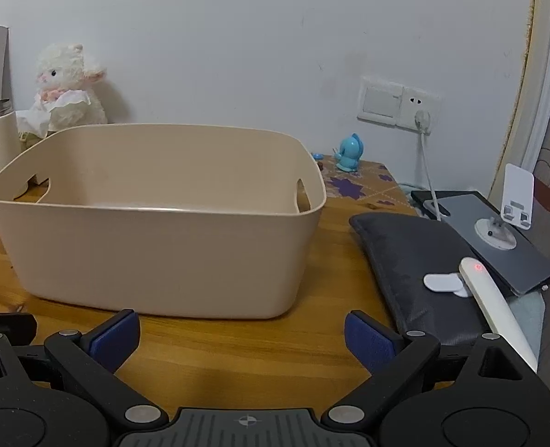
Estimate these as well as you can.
What's the z-distance of the spot at 190,433 from the camera? approx. 50 mm
Please determine whether the spot at 158,442 is closer to the camera than the spot at 87,21. (yes/no) yes
Please determine whether the spot at 147,381 is closer to the camera than the spot at 91,197. (yes/no) yes
Which sits in front relative to the camera, the spot at 43,242 or the spot at 339,35? the spot at 43,242
I need the actual distance from the spot at 43,242 to the spot at 190,433, not the on-screen one. approx. 243 mm
Q: distance between the spot at 87,21 and the spot at 339,35? approx. 512 mm
